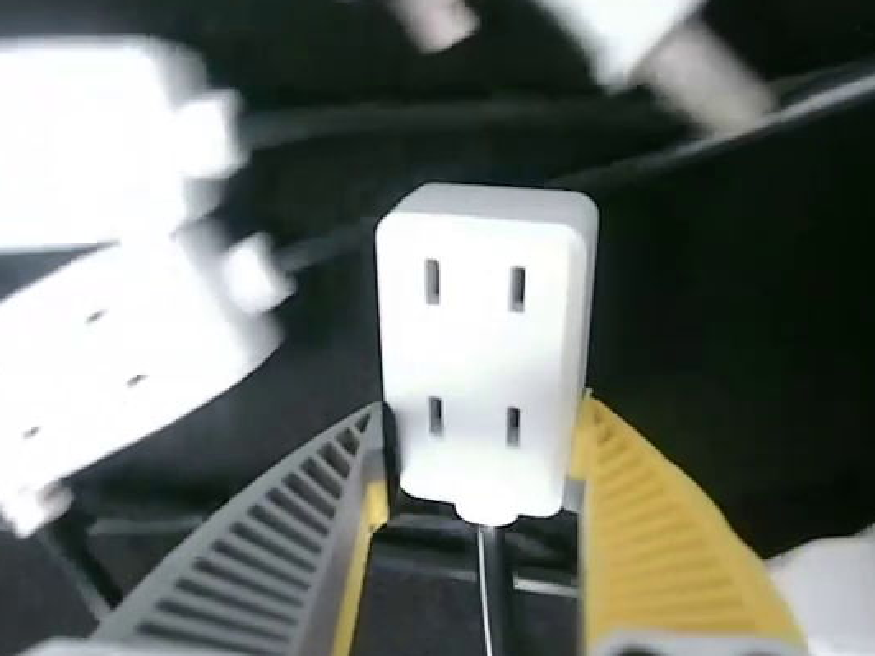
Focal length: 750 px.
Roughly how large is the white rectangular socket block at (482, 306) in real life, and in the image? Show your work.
Physical size ≈ 5.3 cm
Edges: (469, 520), (490, 187)
Apparent size = sqrt((490 - 469)^2 + (520 - 187)^2) = 334 px
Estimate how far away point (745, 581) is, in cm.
8.3
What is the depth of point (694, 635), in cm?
7.6
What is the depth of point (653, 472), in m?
0.103
